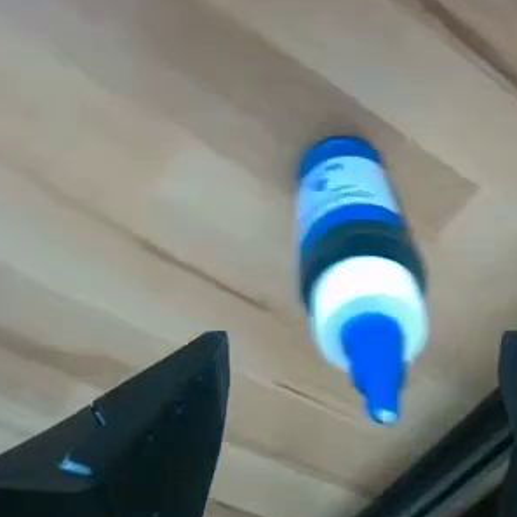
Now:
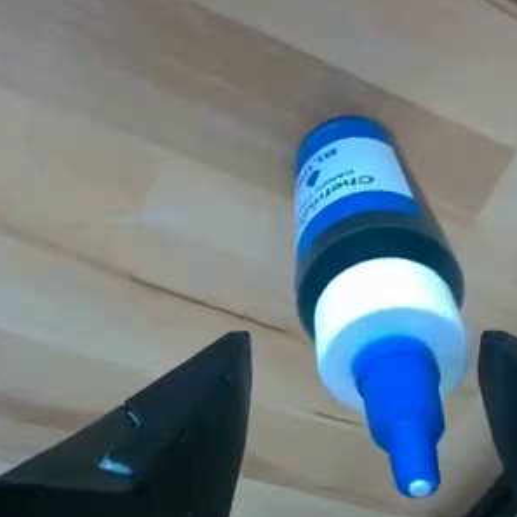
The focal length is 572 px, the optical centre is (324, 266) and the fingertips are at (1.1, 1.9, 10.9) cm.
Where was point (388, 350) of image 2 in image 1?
[370, 323]
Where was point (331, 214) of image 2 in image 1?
[335, 217]
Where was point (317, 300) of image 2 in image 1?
[315, 280]
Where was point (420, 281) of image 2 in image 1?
[399, 277]
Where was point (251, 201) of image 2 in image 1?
[256, 191]
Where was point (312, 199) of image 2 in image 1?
[319, 202]
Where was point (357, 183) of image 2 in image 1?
[358, 196]
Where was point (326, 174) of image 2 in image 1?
[332, 184]
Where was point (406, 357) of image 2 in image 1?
[383, 330]
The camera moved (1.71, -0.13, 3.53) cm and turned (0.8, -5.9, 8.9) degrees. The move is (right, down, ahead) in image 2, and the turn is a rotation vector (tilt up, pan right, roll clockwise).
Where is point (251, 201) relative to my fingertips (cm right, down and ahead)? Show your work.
In image 1: (256, 191)
Lens distortion: small
Without the rotation = (256, 191) rotated by (-0.8, 5.9, -8.9) degrees = (305, 206)
Shift in x = 305 - 251 = 54 px
Pixels from centre = 305 - 324 = -19 px
Depth = (focal length * move right - pixels from centre * move ahead) / shift = (572 * 1.71 - (-19) * 3.53) / 54 = (978.12 - (-67.07)) / 54 = 1045.19 / 54 = 19.4 cm
Right of the camera = (x - centre x) * depth / focal length = (251 - 324) * 19.4 / 572 = -2.5 cm
Down from the camera = (y - centre y) * depth / focal length = (201 - 266) * 19.4 / 572 = -2.2 cm
Offset = (right, down, depth) - fingertips = (-2.5, -2.2, 19.4) - (1.1, 1.9, 10.9) = (-3.6, -4.1, 8.5) cm
Would closing now pinch that exact spot? no
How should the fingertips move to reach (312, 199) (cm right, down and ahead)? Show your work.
In image 1: (319, 202)
Lens distortion: small
Without the rotation = (319, 202) rotated by (-0.8, 5.9, -8.9) degrees = (369, 207)
Shift in x = 369 - 312 = 57 px
Pixels from centre = 369 - 324 = 45 px
Depth = (focal length * move right - pixels from centre * move ahead) / shift = (572 * 1.71 - 45 * 3.53) / 57 = (978.12 - 158.85) / 57 = 819.27 / 57 = 14.4 cm
Right of the camera = (x - centre x) * depth / focal length = (312 - 324) * 14.4 / 572 = -0.3 cm
Down from the camera = (y - centre y) * depth / focal length = (199 - 266) * 14.4 / 572 = -1.7 cm
Offset = (right, down, depth) - fingertips = (-0.3, -1.7, 14.4) - (1.1, 1.9, 10.9) = (-1.4, -3.6, 3.5) cm
Would closing now pinch that exact spot? no
